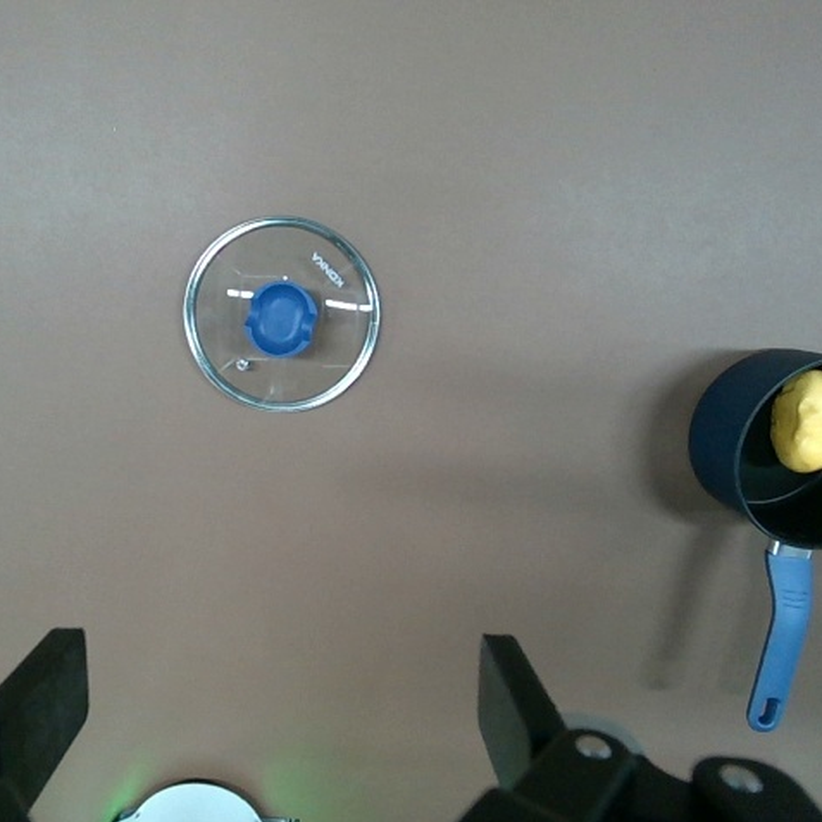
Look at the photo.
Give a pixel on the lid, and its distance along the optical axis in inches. 283,314, 21 inches
